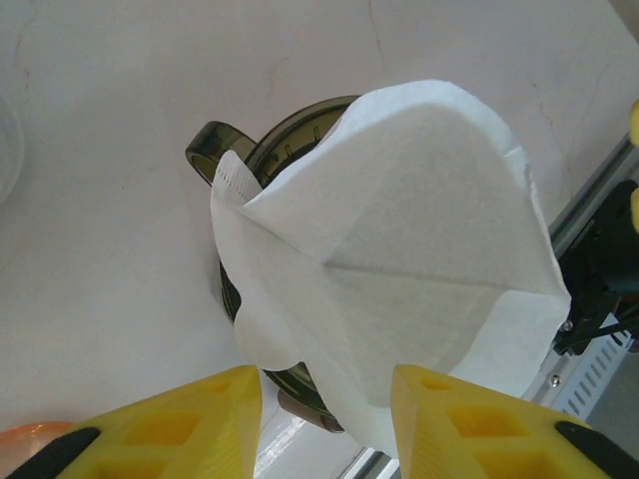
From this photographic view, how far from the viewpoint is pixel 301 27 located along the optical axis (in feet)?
1.06

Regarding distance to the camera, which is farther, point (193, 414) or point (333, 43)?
point (333, 43)

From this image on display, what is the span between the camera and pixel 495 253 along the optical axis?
0.445 ft

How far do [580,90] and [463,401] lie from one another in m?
0.47

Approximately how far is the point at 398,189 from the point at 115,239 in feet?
0.66

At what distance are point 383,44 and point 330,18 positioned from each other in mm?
52

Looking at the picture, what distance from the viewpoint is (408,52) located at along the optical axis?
354mm

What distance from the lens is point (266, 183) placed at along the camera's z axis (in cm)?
12.6

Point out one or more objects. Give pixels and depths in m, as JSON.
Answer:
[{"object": "white paper coffee filter", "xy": [399, 230], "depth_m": 0.150}, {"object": "dark translucent dripper", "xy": [290, 125], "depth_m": 0.124}]

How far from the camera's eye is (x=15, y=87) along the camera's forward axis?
0.823 feet

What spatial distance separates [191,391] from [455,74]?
0.38m

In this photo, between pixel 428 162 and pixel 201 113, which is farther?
pixel 201 113

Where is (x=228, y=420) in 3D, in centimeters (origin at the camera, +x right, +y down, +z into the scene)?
(-1.6, 3.1, 6.6)

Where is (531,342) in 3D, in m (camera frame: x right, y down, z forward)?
(0.068, 0.033, 0.125)

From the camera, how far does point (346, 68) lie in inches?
13.02

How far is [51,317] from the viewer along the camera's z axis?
239 mm

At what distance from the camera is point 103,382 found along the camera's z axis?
0.796 feet

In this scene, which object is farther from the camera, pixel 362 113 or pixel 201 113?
pixel 201 113
